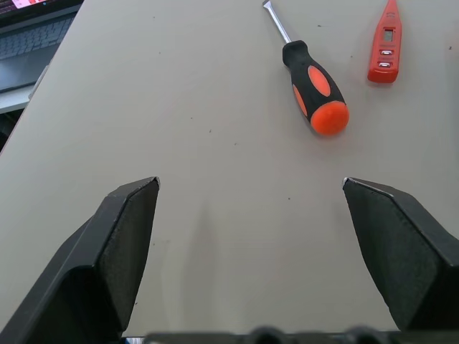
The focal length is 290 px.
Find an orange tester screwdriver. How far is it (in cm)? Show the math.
Location: (383, 71)
Edge pixels: (373, 39), (400, 43)
Size in pixels = √((400 − 373)² + (43 − 39)²) = 27 px
Real size ≈ 1.7 cm
Distance = focal length × real size ÷ size in pixels = 290 × 1.7 ÷ 27 = 18.3 cm
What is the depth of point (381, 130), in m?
0.166
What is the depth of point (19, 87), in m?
0.532
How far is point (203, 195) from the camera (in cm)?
16.7
